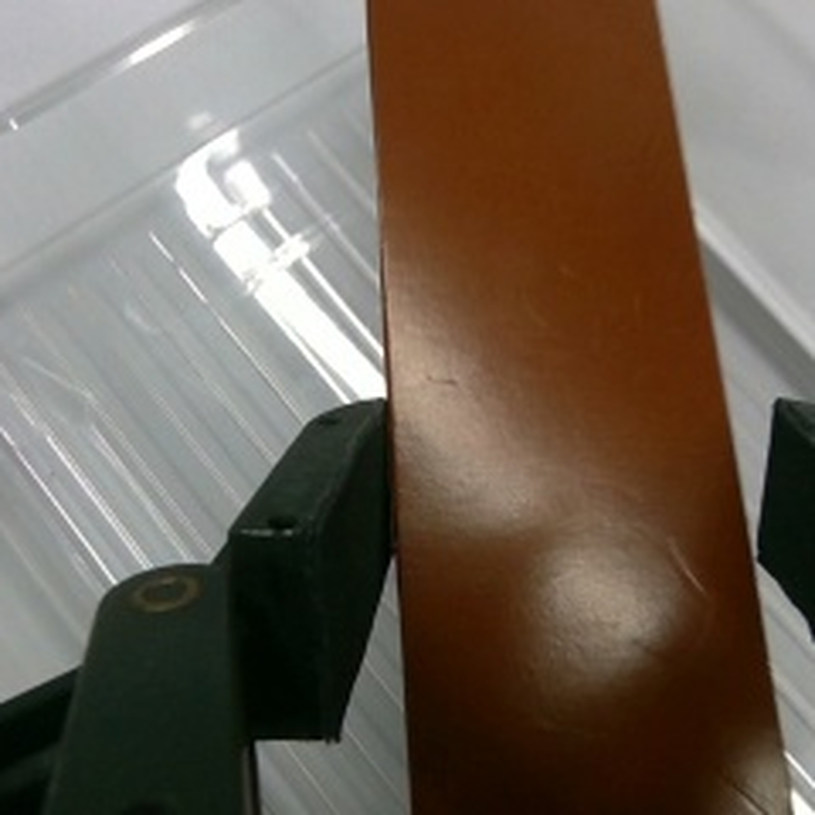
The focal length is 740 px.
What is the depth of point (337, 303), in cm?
16.2
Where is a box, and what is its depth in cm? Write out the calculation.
Location: (545, 256)
Opposite edges: (391, 418), (724, 398)
Apparent span = √((724 − 391)² + (418 − 398)²) = 334 px
Actual span ≈ 4.2 cm
Depth = focal length × actual span ÷ apparent span = 740 × 4.2 ÷ 334 = 9.3 cm
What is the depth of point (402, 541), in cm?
8.7
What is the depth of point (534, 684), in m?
0.082
